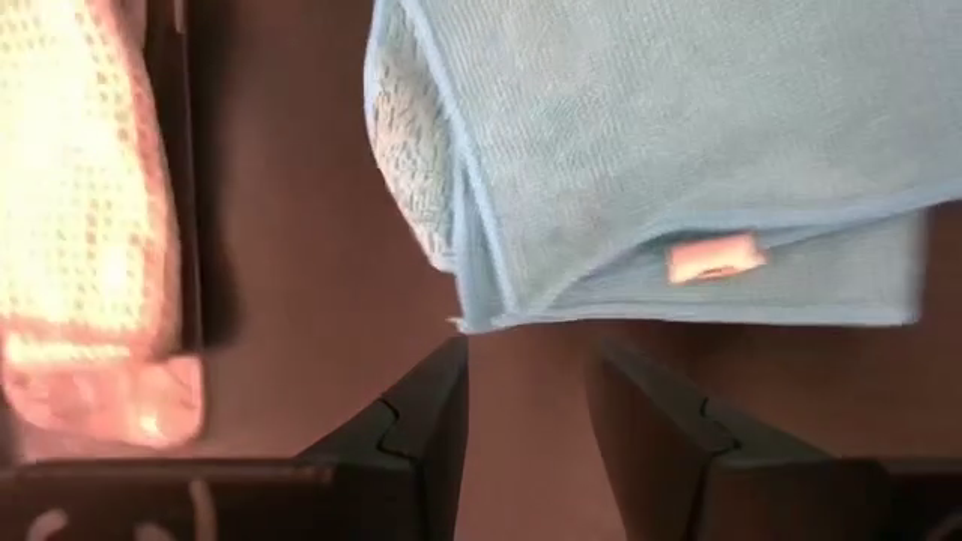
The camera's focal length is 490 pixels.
Between the cloth at (87,224) and the teal microfiber towel at (603,129), the end effector is closest to the teal microfiber towel.
